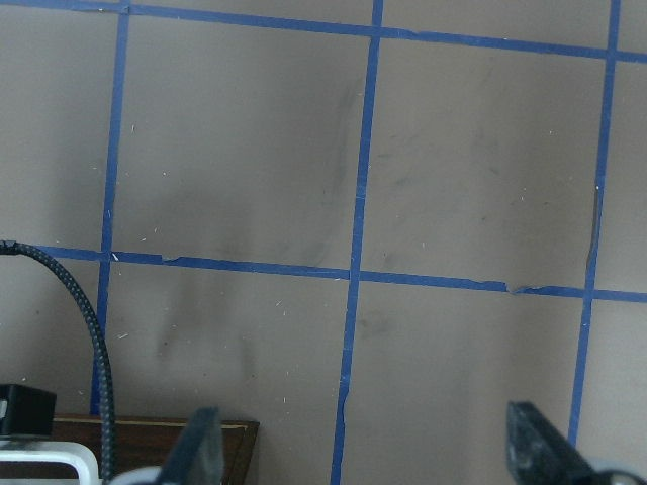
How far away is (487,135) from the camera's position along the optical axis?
46.2 cm

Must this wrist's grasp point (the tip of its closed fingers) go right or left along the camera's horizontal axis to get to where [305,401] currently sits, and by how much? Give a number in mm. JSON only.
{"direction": "left", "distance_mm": 31}

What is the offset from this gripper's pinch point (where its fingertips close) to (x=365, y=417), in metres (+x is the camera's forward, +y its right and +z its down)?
(0.311, 0.029, 0.117)

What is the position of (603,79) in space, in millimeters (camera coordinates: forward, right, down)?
(462, 275, -163)

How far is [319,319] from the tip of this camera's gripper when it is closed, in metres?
0.306

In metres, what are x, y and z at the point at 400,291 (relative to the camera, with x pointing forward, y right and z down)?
(0.466, 0.076, 0.047)

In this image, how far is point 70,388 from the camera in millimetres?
461

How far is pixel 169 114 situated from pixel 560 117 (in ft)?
1.256

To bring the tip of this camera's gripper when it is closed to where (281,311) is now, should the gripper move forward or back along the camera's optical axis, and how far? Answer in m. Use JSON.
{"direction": "forward", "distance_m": 0.303}

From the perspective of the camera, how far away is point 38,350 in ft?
1.503

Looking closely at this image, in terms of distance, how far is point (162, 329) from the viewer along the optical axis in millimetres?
461

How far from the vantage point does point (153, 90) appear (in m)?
0.450

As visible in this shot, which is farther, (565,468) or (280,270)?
(280,270)

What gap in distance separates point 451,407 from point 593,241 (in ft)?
0.721

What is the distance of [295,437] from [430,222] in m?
0.253

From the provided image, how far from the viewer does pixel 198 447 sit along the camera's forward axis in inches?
4.73

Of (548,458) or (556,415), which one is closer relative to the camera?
(548,458)

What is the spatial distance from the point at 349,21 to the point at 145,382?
405 millimetres

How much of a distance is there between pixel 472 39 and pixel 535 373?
0.338 meters

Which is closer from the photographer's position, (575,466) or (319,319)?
(575,466)

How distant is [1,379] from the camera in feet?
1.504

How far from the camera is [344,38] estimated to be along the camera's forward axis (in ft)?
1.487

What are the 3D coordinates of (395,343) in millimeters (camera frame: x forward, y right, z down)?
(469, 71, 99)

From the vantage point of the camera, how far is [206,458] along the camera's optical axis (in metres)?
0.127

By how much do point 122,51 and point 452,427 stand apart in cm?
49.2
